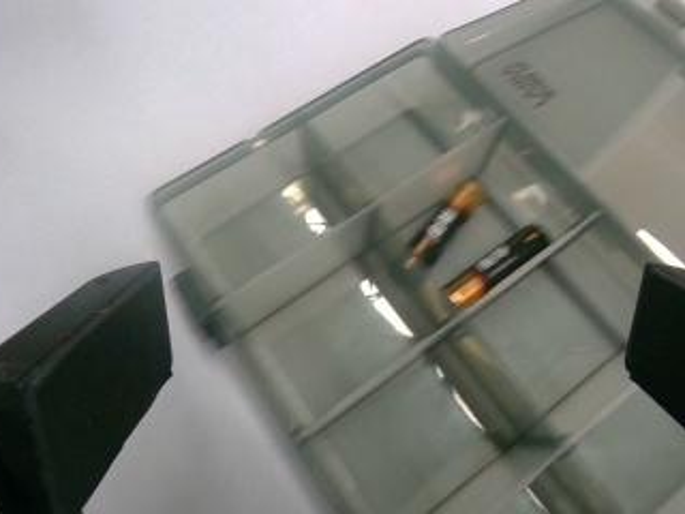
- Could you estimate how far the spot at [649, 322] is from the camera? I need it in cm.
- Close to 8.5 cm.
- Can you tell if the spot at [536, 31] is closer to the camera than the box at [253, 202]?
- no
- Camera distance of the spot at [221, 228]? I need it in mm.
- It's about 204 mm away.
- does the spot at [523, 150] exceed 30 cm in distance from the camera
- no
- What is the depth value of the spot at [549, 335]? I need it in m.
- That's 0.186 m.
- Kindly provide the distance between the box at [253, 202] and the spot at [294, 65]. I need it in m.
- Roughly 0.080 m.
